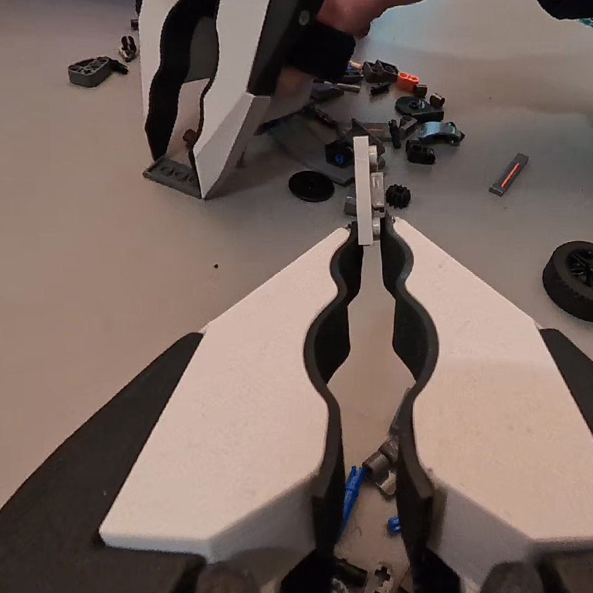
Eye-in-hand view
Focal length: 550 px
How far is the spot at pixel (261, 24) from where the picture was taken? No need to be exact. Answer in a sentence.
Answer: Looking through the camera, the spot at pixel (261, 24) is about 0.22m away.
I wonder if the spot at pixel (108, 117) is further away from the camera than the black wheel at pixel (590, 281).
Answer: Yes.
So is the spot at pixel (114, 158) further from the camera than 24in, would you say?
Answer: No.
